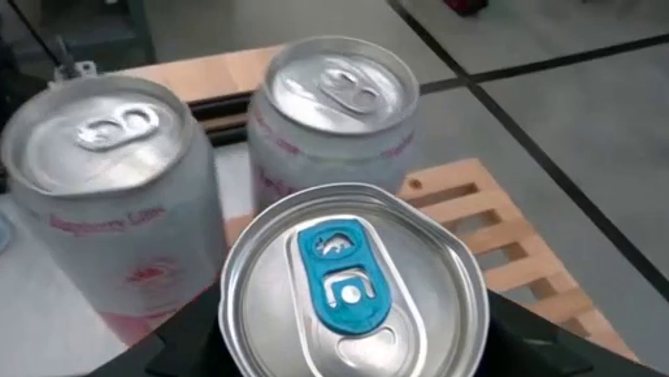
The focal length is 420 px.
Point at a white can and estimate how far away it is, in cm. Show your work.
Pixel: (107, 150)
Edge pixels: (48, 246), (203, 133)
Span in pixels = √((203 − 48)² + (246 − 133)²) = 192 px
Actual span ≈ 6.0 cm
Depth = focal length × actual span / span in pixels = 420 × 6.0 / 192 = 13.1 cm
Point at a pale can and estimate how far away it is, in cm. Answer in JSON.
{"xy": [355, 311], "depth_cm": 8.2}
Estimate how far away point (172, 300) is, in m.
0.157
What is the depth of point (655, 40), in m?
2.290
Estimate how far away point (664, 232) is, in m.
1.509
